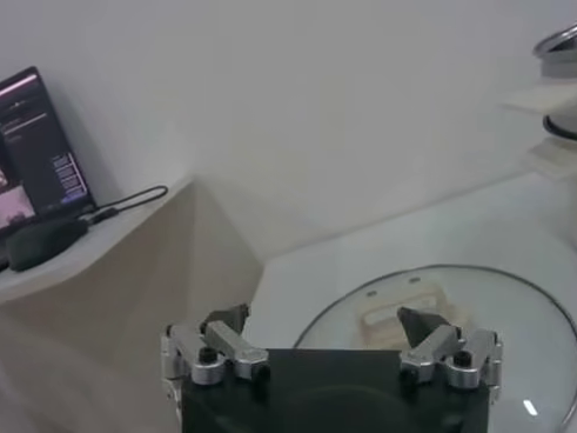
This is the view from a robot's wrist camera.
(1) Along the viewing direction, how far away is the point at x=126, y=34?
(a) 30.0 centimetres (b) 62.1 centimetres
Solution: b
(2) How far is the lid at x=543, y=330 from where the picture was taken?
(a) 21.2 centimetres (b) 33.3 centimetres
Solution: b
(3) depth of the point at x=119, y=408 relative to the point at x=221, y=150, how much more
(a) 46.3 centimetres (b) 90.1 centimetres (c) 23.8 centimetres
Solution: c
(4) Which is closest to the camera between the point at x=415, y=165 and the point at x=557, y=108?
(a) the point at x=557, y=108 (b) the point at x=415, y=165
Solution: a
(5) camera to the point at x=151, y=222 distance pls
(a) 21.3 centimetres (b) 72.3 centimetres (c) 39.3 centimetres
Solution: b
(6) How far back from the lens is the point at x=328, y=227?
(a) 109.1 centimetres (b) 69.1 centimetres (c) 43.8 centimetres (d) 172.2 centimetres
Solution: b
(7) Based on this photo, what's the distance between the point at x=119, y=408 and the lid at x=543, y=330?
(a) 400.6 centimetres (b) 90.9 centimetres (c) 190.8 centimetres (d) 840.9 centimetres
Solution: b
